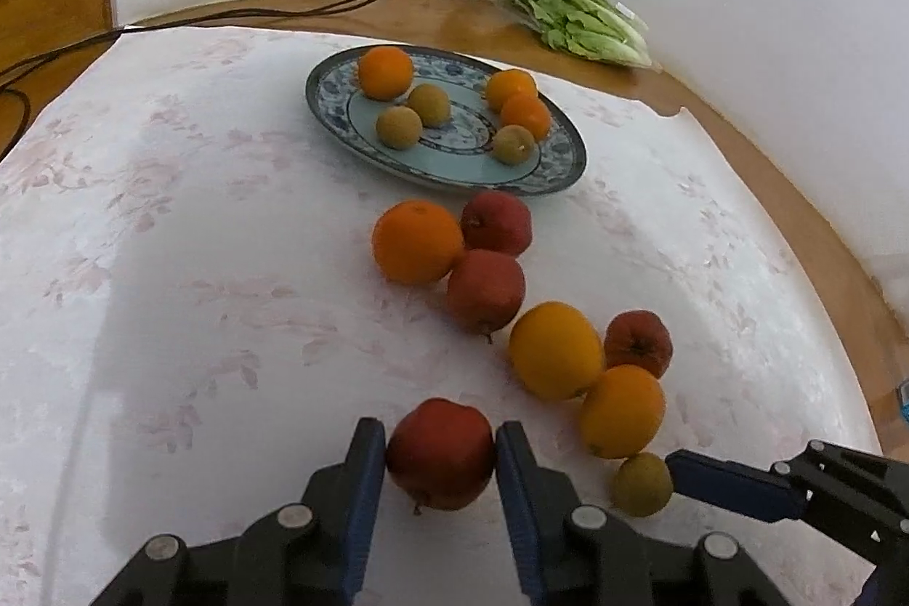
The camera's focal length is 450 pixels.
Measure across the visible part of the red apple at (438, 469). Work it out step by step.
Real size ≈ 3.1 cm
Opposite edges: (435, 509), (445, 399)
Size in pixels = √((445 - 435)² + (509 - 399)²) = 110 px
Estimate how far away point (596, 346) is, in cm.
15.7
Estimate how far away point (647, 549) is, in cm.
7.2
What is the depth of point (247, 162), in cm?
20.0
